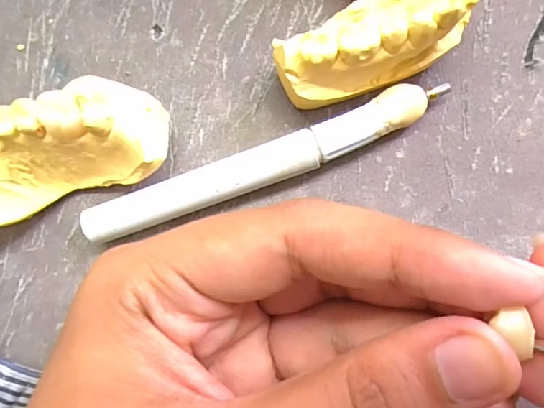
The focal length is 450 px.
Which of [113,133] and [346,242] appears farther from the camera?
[113,133]

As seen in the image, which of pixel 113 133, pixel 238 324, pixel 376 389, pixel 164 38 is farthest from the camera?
pixel 164 38

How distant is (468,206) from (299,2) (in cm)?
8.3

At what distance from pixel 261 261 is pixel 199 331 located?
2.1 centimetres

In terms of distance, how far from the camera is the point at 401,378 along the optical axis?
0.076 m

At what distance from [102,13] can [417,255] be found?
0.435 feet

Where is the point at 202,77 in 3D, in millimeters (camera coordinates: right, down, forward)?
(-23, -41, 145)

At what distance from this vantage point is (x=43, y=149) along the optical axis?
0.129m

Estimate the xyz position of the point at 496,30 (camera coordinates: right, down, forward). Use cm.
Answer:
(6.9, -5.4, 13.8)

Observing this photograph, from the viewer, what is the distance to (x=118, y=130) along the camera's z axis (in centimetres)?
12.2

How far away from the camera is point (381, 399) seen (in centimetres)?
7.5

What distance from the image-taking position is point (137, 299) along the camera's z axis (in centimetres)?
8.7

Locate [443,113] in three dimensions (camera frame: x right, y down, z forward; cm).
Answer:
(5.2, -2.8, 13.7)

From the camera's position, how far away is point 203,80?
5.71 inches

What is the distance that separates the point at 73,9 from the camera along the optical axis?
0.151 meters

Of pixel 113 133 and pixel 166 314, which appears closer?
pixel 166 314

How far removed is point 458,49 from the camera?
13.8 cm

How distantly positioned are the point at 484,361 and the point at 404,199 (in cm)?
6.8

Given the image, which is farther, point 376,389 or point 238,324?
point 238,324

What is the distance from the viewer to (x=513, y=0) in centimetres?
13.8

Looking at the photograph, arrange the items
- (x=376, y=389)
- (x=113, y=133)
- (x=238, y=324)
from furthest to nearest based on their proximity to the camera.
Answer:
(x=113, y=133) > (x=238, y=324) > (x=376, y=389)

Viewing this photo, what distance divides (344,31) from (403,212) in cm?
5.5

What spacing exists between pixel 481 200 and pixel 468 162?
1.2 cm
